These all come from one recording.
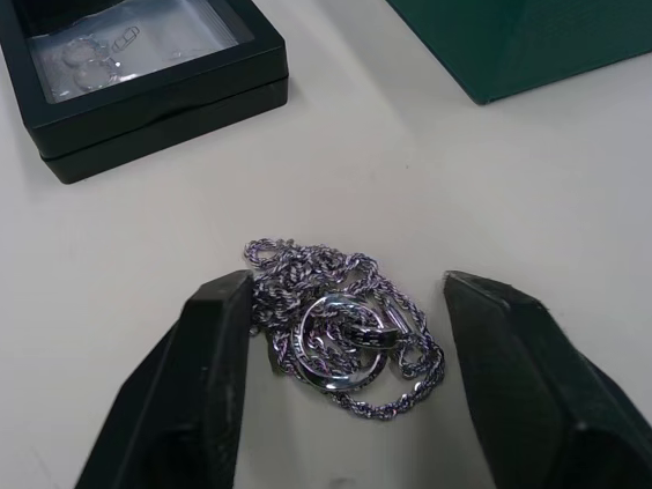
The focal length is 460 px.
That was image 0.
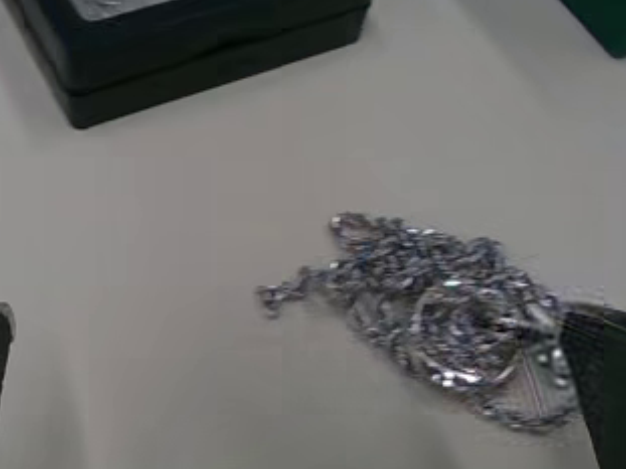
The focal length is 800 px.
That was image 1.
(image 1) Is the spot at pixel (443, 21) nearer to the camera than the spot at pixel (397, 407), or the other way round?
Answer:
The spot at pixel (397, 407).
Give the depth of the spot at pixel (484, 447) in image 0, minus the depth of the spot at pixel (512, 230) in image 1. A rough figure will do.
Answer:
-69 mm.
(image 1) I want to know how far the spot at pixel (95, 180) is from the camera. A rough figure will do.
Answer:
148 mm.
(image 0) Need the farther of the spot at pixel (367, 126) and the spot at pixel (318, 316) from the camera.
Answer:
The spot at pixel (367, 126).
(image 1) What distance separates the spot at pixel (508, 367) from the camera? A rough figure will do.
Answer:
138 mm.
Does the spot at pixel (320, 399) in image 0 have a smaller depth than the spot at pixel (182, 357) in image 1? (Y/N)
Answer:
Y.
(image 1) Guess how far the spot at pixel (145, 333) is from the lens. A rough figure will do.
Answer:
131 mm.
